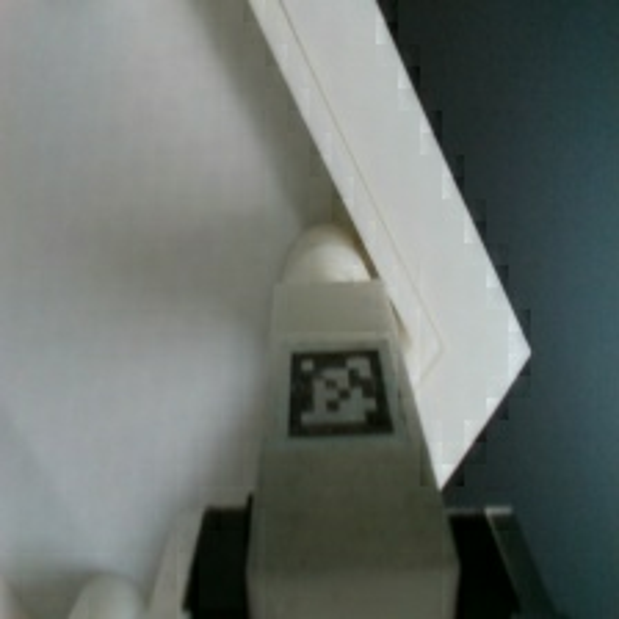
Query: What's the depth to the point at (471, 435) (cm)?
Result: Looks like 14.0 centimetres.
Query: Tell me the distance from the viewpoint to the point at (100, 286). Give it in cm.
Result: Roughly 16.1 centimetres.
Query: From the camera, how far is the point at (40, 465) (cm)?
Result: 17.0 centimetres.
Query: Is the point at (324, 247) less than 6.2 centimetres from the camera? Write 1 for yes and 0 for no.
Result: 0
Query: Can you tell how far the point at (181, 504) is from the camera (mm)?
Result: About 173 millimetres.
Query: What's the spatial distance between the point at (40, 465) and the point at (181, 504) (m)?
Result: Somewhere around 0.055 metres.
